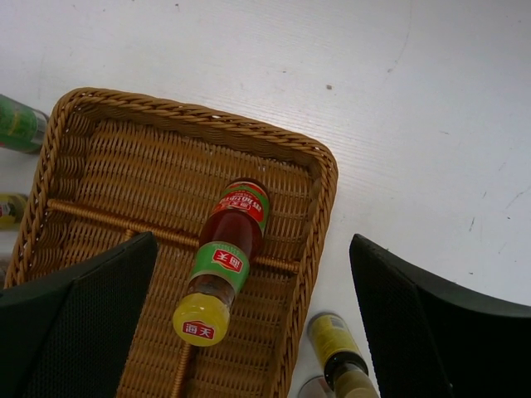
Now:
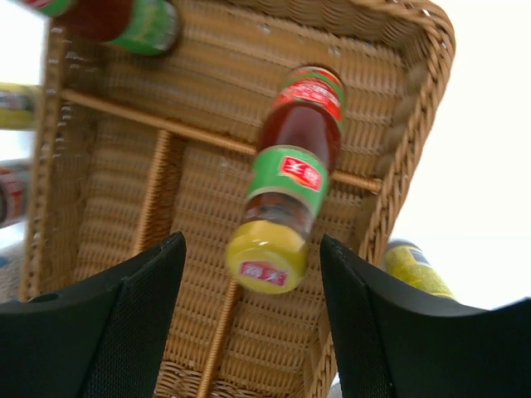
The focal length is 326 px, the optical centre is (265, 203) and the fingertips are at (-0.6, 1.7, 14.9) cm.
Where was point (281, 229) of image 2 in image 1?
[211, 298]
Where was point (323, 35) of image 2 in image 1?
[253, 157]
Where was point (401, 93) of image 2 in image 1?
[311, 196]
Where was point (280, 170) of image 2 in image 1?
[213, 259]
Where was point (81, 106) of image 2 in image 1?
[60, 212]
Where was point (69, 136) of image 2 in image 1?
[46, 236]
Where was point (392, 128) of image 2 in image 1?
[307, 222]
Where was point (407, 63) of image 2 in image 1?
[313, 176]
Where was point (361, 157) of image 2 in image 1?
[286, 244]
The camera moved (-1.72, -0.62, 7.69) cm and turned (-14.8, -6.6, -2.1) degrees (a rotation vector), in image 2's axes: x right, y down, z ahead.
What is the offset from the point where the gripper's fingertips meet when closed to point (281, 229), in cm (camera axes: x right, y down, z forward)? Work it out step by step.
In image 1: (211, 298)
Lens distortion: small
With the camera's turn undone = (211, 298) rotated by (14.8, 6.6, 2.1) degrees = (249, 209)
Shift in x = 249 − 281 = -32 px
Pixels from centre = 249 − 265 = -16 px
Depth = (focal length × move right − pixels from centre × move ahead) ÷ shift = (326 × (-1.72) − (-16) × 7.69) ÷ (-32) = (-560.72 − (-123.04)) ÷ (-32) = -437.68 ÷ (-32) = 13.7 cm
Right of the camera = (x − centre x) × depth ÷ focal length = (281 − 265) × 13.7 ÷ 326 = 0.7 cm
Down from the camera = (y − centre y) × depth ÷ focal length = (229 − 203) × 13.7 ÷ 326 = 1.1 cm
Offset = (right, down, depth) − fingertips = (0.7, 1.1, 13.7) − (-0.6, 1.7, 14.9) = (1.3, -0.6, -1.2) cm
Would closing now pinch that exact spot? maybe
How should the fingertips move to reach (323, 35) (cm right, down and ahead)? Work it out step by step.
In image 1: (253, 157)
Lens distortion: small
With the camera's turn undone = (253, 157) rotated by (14.8, 6.6, 2.1) degrees = (295, 66)
Shift in y = 66 − 35 = 31 px
Pixels from centre = 66 − 203 = -137 px
Depth = (focal length × move down − pixels from centre × move ahead) ÷ shift = (326 × (-0.62) − (-137) × 7.69) ÷ 31 = (-202.12 − (-1053.53)) ÷ 31 = 851.41 ÷ 31 = 27.5 cm
Right of the camera ≈ 4.9 cm
Down from the camera ≈ -14.4 cm
Offset = (right, down, depth) − fingertips = (4.9, -14.4, 27.5) − (-0.6, 1.7, 14.9) = (5.5, -16.1, 12.6) cm
Would closing now pinch that exact spot? no
